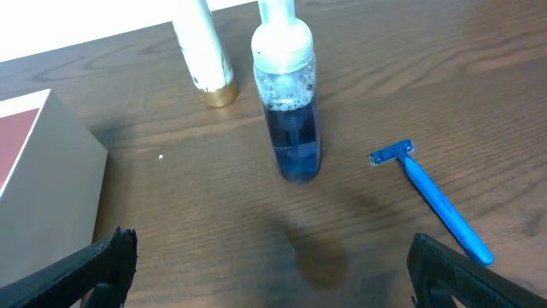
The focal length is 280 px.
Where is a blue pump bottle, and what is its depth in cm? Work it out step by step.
Location: (289, 102)
Edges: (259, 93), (315, 88)
Span in the image = √((315 - 259)² + (93 - 88)²) = 56 px
True span ≈ 3.8 cm
Depth = focal length · true span / span in the image = 280 · 3.8 / 56 = 19.0 cm
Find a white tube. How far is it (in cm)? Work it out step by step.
Location: (201, 47)
Edges: (185, 59), (222, 45)
Span in the image = √((222 - 185)² + (59 - 45)²) = 40 px
True span ≈ 4.3 cm
Depth = focal length · true span / span in the image = 280 · 4.3 / 40 = 30.1 cm
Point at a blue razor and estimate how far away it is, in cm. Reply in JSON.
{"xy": [436, 201], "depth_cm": 21.2}
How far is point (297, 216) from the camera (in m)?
0.235
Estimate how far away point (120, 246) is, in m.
0.086
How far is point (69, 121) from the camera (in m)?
0.269
